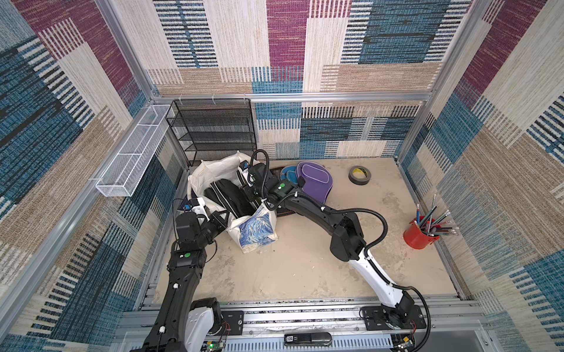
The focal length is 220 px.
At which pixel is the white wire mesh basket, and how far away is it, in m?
(122, 177), 0.714 m
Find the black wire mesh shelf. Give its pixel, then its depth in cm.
(202, 128), 110.0 cm
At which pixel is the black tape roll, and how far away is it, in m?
(358, 175), 1.155 m
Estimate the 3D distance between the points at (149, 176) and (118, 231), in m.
0.263
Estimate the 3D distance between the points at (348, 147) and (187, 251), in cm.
94.4
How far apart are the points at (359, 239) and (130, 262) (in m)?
0.810
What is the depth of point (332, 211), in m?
0.635
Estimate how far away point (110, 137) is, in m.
0.732
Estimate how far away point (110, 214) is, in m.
0.726
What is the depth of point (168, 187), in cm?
109.6
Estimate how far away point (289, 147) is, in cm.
121.3
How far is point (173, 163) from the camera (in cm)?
114.5
